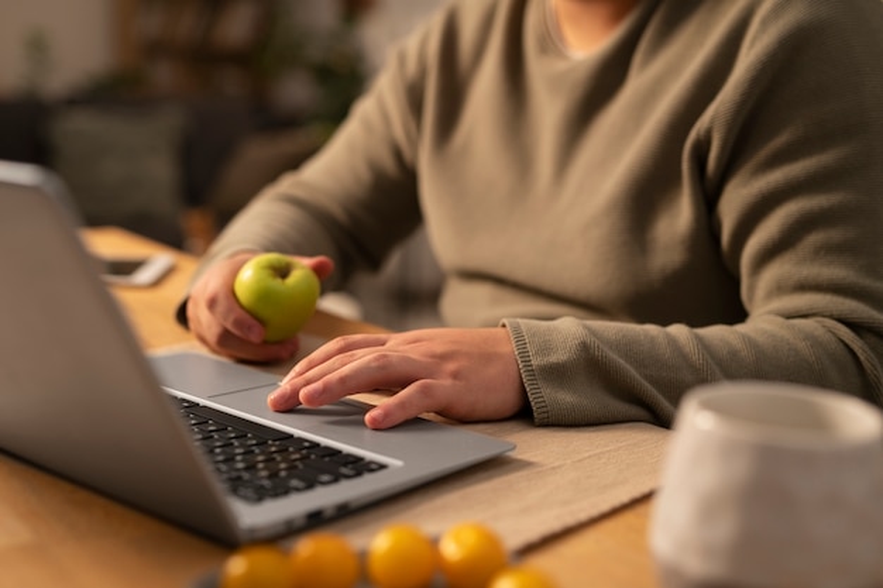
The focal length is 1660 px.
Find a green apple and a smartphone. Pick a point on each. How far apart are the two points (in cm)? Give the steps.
Green apple: pixel (277, 294), depth ≈ 137.1 cm
Smartphone: pixel (136, 270), depth ≈ 183.9 cm
Difference in the image plane ≈ 20.4 cm
Depth difference = 183.9 - 137.1 = 46.8 cm
Straight-line distance = sqrt(difference in the image plane^2 + depth difference^2) = sqrt(20.4^2 + 46.8^2) = 51.1 cm
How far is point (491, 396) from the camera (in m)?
1.167
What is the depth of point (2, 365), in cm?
101.5
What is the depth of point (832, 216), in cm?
130.1
